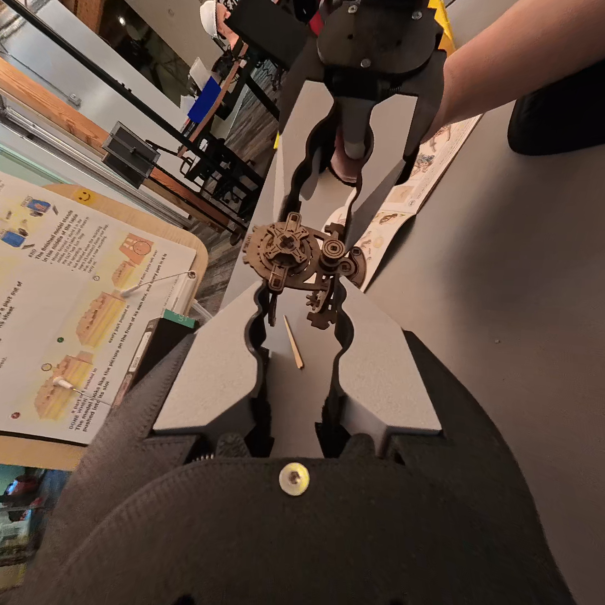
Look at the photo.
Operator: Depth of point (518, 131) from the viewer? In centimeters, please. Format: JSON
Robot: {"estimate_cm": 25.5}
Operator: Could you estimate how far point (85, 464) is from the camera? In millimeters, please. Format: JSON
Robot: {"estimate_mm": 56}
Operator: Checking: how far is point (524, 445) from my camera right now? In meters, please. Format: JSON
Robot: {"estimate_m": 0.174}
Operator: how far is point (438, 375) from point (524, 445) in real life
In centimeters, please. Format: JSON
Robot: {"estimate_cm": 16.6}
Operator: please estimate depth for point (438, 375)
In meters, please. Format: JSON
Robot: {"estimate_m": 0.076}
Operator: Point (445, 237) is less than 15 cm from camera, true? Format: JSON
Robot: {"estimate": false}
